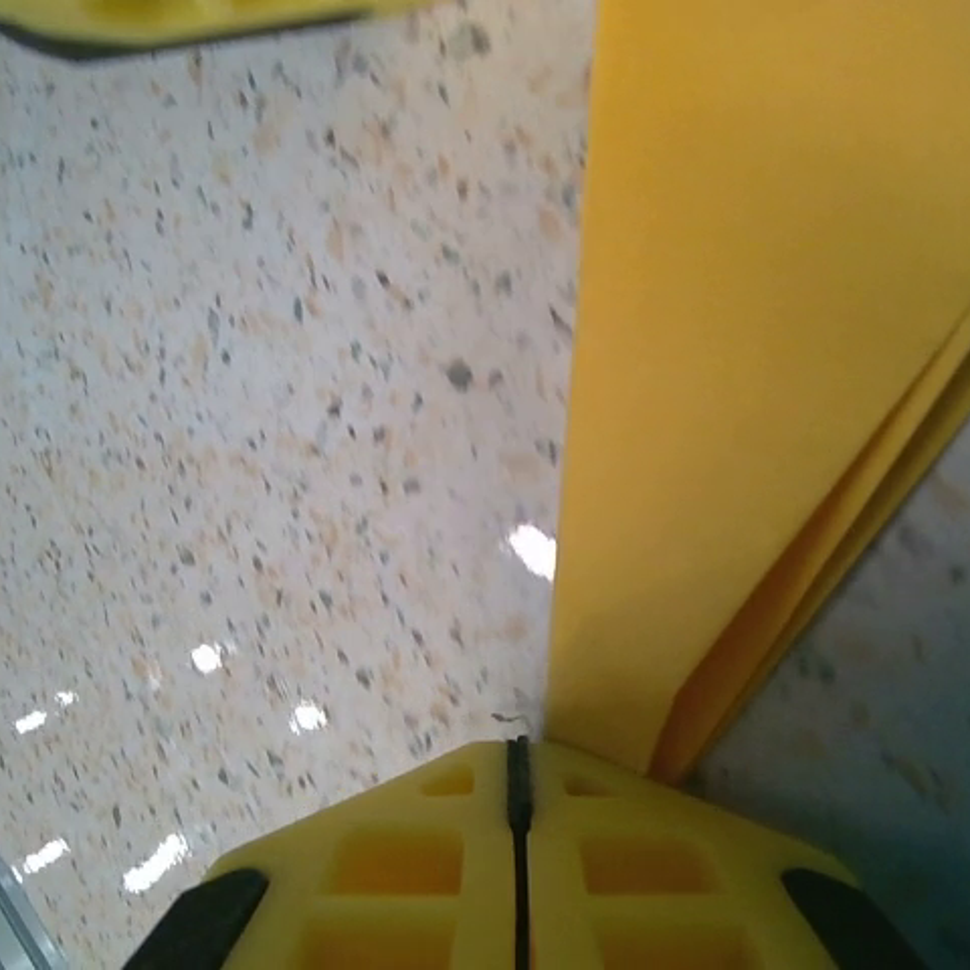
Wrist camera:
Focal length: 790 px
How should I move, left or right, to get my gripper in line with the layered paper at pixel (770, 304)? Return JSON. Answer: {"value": "right"}
